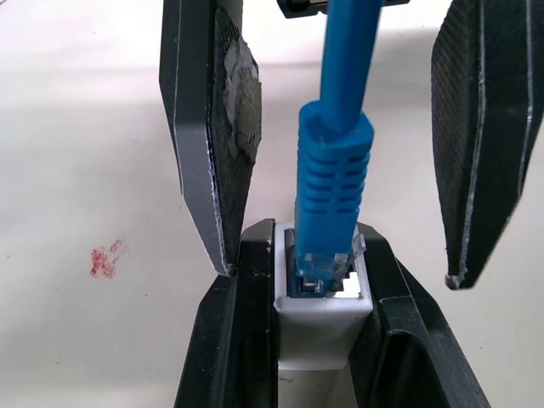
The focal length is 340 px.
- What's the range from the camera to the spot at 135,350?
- I'd say 9.4 centimetres.
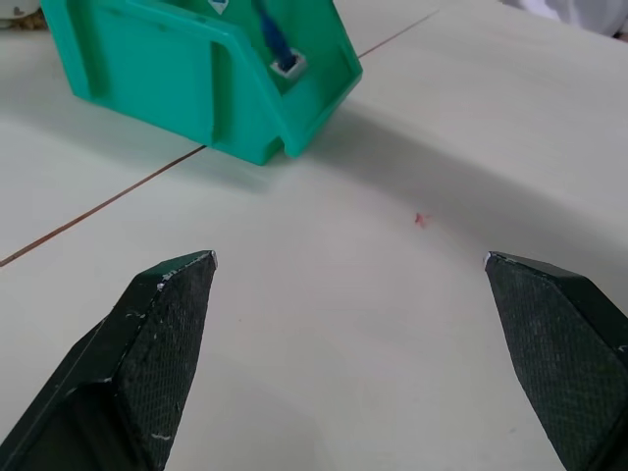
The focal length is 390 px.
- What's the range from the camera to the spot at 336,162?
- I'd say 26.3 centimetres.
